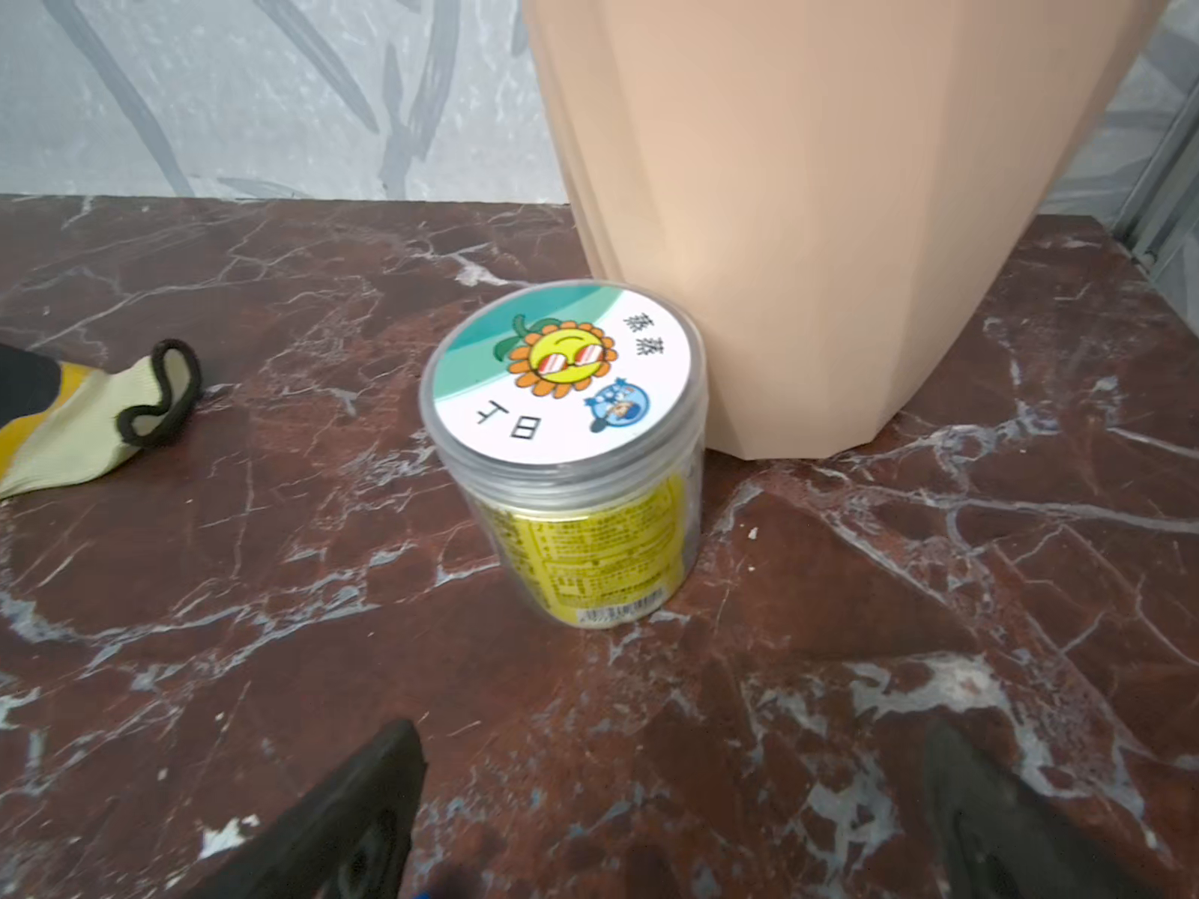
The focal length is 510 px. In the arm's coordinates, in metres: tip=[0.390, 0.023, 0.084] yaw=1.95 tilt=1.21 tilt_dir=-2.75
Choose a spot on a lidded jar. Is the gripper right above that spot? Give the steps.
Lidded jar: pixel (572, 469)
Spot straight below the gripper: (679, 821)
Error right in the image ≈ -0.024 m
Error up in the image ≈ 0.055 m
Image right, in the arm's axes = (cos(yaw), sin(yaw)) = (cos(1.95), sin(1.95)) = (-0.370, 0.929)
Image up, in the arm's axes = (-sin(yaw), cos(yaw)) = (-0.929, -0.370)
Move = error right × image right + error up × image up = -0.024 × (-0.370, 0.929) + 0.055 × (-0.929, -0.370) = (-0.042, -0.043) m
New position = tip + move = (0.390, 0.023) + (-0.042, -0.043) = (0.348, -0.020) m
Length of the move = √((-0.042)² + (-0.043)²) = 0.060 m
Lined up (within 0.02 m)? 0.060 ≥ 0.02, so no
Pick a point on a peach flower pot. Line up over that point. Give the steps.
Peach flower pot: pixel (823, 235)
Spot straight below the gripper: (679, 821)
Error right in the image ≈ 0.043 m
Error up in the image ≈ 0.107 m
Image right, in the arm's axes = (cos(yaw), sin(yaw)) = (cos(1.95), sin(1.95)) = (-0.370, 0.929)
Image up, in the arm's axes = (-sin(yaw), cos(yaw)) = (-0.929, -0.370)
Move = error right × image right + error up × image up = 0.043 × (-0.370, 0.929) + 0.107 × (-0.929, -0.370) = (-0.115, 0.000) m
New position = tip + move = (0.390, 0.023) + (-0.115, 0.000) = (0.275, 0.023) m
Length of the move = √((-0.115)² + 0.000²) = 0.115 m
Lined up before the move (within 0.02 m)? 0.115 ≥ 0.02, so no
